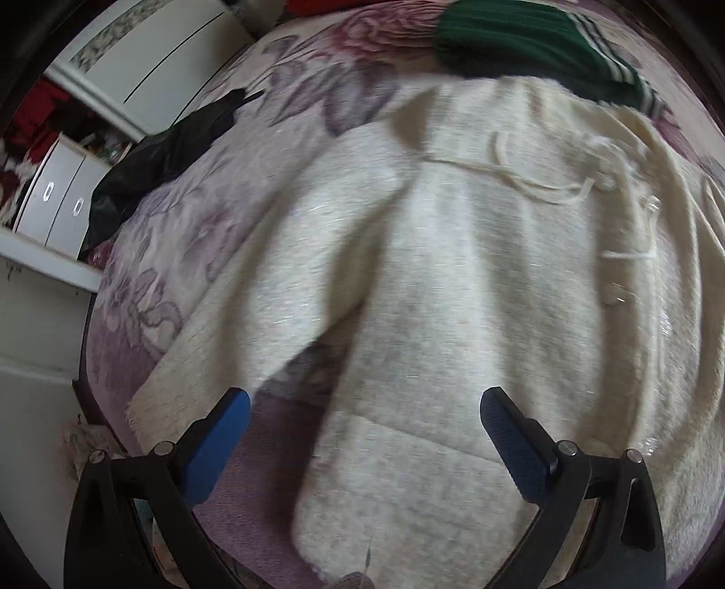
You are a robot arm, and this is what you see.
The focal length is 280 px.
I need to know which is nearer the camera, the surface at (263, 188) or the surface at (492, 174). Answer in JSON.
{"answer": "surface at (492, 174)"}
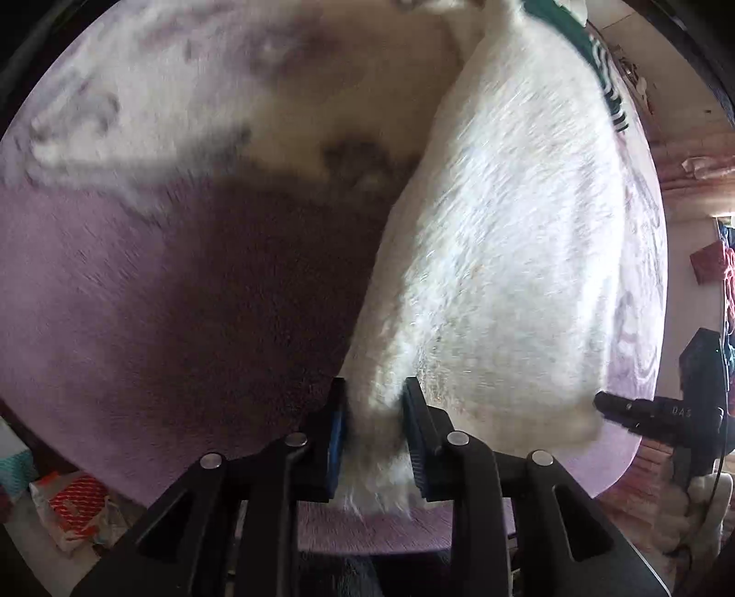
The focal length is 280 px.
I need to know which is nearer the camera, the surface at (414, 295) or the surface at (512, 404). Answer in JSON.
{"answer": "surface at (414, 295)"}
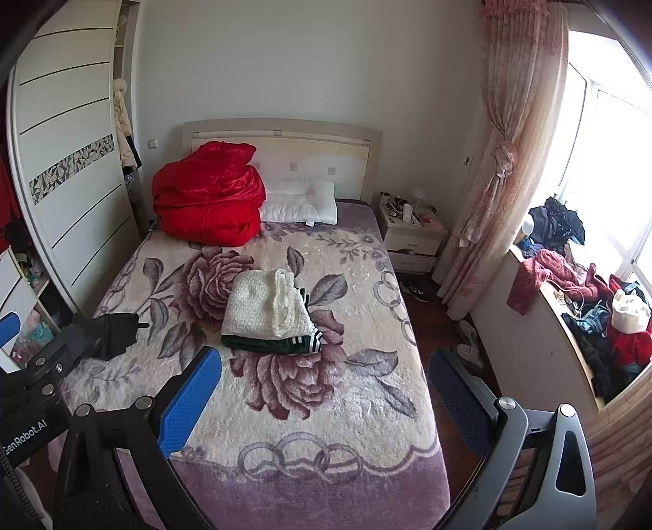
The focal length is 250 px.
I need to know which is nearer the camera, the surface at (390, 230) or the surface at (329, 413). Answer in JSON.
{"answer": "surface at (329, 413)"}
